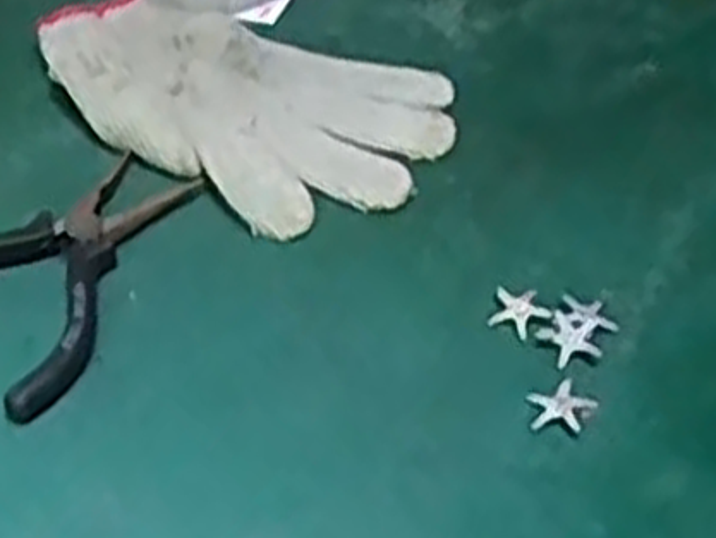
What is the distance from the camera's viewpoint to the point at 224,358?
1.602 feet

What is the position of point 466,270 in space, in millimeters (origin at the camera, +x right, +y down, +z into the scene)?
(43, 1, 523)

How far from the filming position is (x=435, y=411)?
46.5 cm

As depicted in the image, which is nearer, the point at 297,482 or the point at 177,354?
the point at 297,482

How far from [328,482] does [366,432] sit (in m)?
0.027

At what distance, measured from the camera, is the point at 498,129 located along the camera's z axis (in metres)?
0.599

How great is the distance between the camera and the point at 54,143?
58.6 cm

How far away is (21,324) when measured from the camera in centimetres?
49.0

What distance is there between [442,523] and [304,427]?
0.207ft

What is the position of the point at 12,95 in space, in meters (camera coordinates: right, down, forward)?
(-0.167, -0.084, 0.610)

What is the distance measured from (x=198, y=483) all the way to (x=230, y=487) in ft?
0.038

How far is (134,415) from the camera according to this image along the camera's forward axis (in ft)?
1.517

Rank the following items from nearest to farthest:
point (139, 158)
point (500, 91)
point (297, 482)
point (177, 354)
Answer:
point (297, 482) < point (177, 354) < point (139, 158) < point (500, 91)

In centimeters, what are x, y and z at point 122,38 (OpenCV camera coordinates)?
(-11.8, -11.5, 63.5)

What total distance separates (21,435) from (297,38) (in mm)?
301

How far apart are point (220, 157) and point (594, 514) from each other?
22.9cm

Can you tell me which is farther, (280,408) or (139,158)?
(139,158)

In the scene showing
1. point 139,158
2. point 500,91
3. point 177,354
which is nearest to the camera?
point 177,354

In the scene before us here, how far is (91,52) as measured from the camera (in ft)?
2.032

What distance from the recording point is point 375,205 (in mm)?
550

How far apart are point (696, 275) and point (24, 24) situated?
1.164 ft

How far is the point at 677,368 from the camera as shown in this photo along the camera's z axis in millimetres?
488

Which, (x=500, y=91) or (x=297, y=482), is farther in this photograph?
(x=500, y=91)
